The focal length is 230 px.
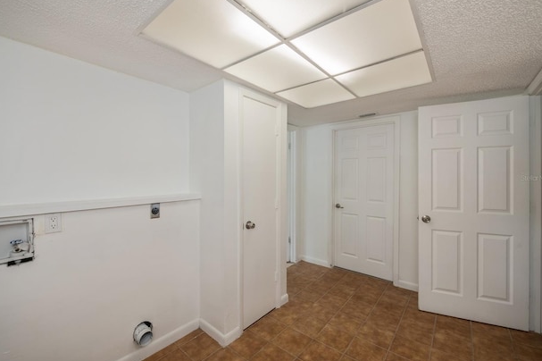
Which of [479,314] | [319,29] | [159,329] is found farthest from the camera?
[479,314]

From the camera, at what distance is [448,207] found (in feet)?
7.66

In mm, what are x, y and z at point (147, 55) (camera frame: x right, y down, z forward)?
(-827, -834, 1488)

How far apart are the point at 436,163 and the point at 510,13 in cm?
152

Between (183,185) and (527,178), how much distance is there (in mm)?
3153

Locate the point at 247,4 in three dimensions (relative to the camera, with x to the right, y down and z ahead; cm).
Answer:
(-11, -83, 106)

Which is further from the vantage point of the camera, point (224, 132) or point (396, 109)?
point (396, 109)

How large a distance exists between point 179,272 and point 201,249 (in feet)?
0.85

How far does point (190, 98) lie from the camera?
218 cm

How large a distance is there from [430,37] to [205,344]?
2.70 metres

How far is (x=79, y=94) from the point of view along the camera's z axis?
5.13ft

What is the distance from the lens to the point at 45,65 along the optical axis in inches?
56.5

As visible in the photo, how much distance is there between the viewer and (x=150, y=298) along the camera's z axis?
184 centimetres

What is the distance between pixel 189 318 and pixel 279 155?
176 cm

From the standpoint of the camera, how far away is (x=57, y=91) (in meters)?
1.48

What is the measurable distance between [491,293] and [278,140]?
8.24 ft

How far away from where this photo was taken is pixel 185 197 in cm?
199

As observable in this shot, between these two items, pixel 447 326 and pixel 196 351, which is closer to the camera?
pixel 196 351

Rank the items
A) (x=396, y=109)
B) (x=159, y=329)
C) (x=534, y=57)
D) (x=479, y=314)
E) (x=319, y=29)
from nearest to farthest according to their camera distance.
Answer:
1. (x=319, y=29)
2. (x=534, y=57)
3. (x=159, y=329)
4. (x=479, y=314)
5. (x=396, y=109)

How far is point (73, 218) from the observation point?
4.80 feet

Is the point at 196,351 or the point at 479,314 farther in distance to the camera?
the point at 479,314

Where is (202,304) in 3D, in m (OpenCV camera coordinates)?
(-0.64, 1.15, 2.11)

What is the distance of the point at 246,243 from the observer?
208cm
